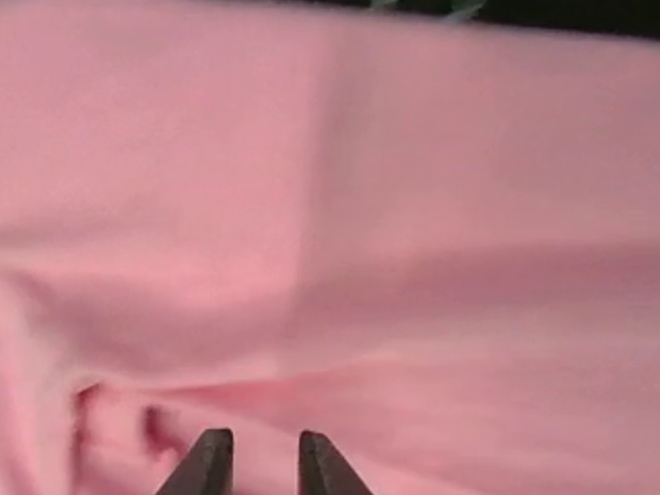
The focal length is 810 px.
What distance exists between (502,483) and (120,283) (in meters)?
0.105

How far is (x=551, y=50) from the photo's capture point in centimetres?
17.1

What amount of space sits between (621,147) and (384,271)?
2.16 inches

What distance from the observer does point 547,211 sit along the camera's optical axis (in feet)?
0.571

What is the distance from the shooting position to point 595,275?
17.3 centimetres

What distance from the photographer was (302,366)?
0.190 meters

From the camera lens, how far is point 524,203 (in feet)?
0.575

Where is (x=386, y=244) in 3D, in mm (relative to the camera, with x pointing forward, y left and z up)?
(184, -12, 0)

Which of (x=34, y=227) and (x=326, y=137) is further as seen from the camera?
(x=34, y=227)

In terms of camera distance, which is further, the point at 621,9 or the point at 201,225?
the point at 201,225

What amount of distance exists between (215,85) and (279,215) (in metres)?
0.033

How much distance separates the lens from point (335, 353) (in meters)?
0.189

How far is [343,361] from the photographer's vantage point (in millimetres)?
188

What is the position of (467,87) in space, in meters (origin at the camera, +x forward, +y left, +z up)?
(0.176, -0.028, 0.033)

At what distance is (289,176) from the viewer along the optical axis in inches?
7.40

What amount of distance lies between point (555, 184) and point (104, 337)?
0.114 metres

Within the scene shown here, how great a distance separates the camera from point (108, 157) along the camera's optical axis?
19.8 cm

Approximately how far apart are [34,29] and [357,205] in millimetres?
90

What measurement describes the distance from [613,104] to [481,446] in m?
0.079

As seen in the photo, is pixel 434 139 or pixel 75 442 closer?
pixel 434 139

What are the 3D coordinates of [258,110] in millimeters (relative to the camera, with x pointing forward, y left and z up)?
(187, 16, 31)
